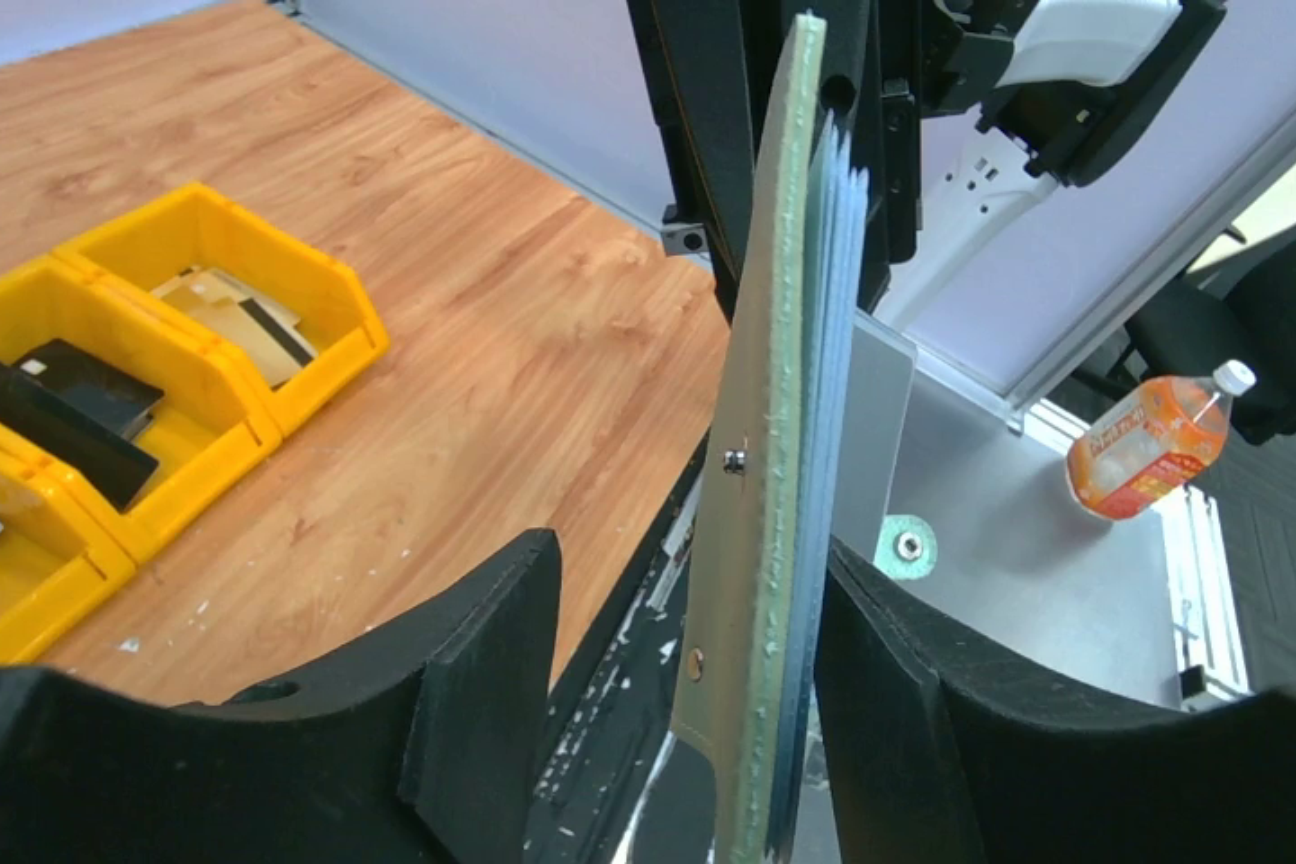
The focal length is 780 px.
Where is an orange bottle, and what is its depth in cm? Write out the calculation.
Location: (1154, 441)
Opposite edges: (1080, 503), (1245, 366)
Size in pixels = sqrt((1245 - 1080)**2 + (503 - 366)**2) = 214 px
Physical size ~ 20.5 cm
Distance = focal length * physical size / size in pixels = 780 * 20.5 / 214 = 74.7 cm
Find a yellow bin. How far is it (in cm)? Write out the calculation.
Location: (189, 229)
Opposite edges: (137, 210), (349, 376)
Size in pixels = sqrt((349 - 137)**2 + (376 - 210)**2) = 269 px
Physical size ~ 18.4 cm
Distance = focal length * physical size / size in pixels = 780 * 18.4 / 269 = 53.4 cm
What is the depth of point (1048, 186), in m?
0.510
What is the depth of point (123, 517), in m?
0.441
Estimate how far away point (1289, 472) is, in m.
2.862
